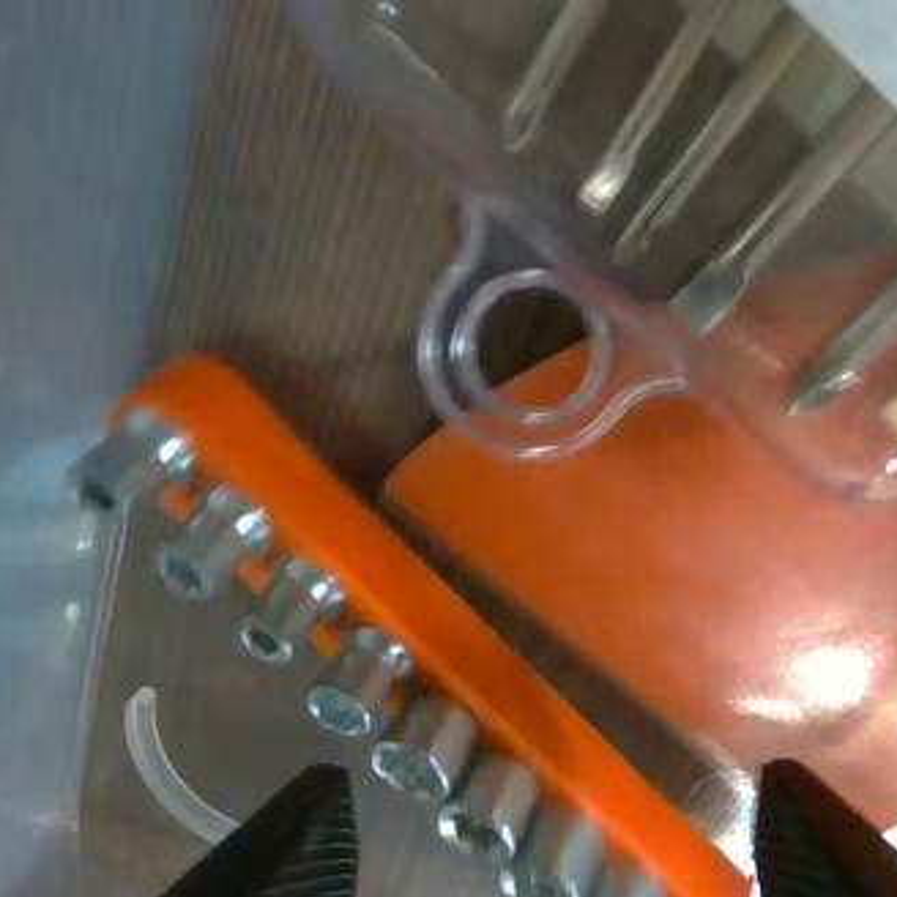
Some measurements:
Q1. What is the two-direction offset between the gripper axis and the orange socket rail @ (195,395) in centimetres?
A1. left 4.6 cm, up 3.4 cm

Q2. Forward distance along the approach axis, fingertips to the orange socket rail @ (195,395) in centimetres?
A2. ~3.6 cm

